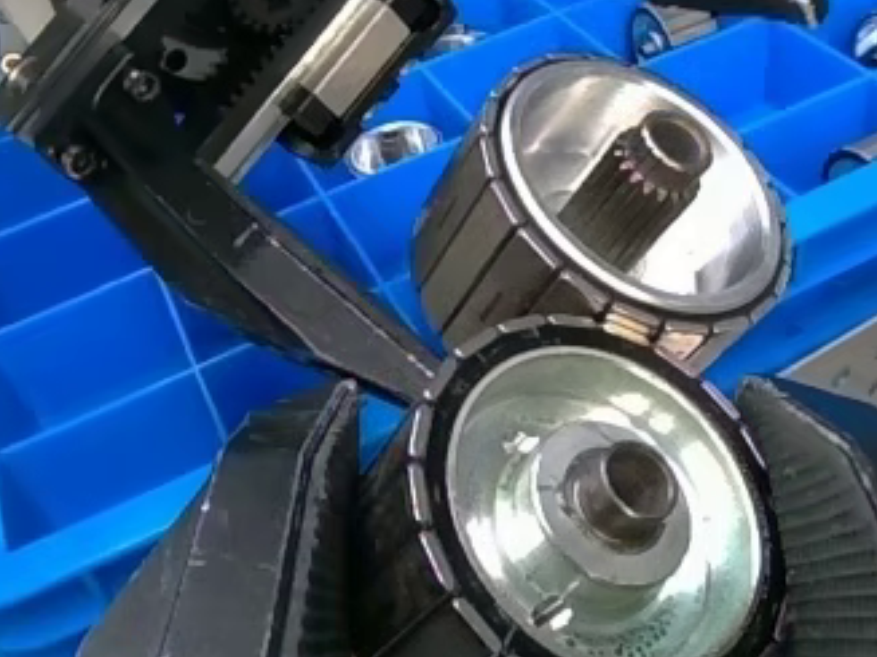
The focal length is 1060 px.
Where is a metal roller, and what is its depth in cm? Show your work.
Pixel: (594, 197)
Opposite edges: (436, 191), (788, 230)
Span in pixels = sqrt((788 - 436)^2 + (230 - 191)^2) = 354 px
Actual span: about 3.8 cm
Distance from the camera = focal length * actual span / span in pixels = 1060 * 3.8 / 354 = 11.4 cm
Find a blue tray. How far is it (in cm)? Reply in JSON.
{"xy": [9, 258], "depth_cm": 32.6}
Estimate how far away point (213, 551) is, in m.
0.070
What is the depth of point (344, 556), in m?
0.086
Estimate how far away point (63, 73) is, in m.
0.134
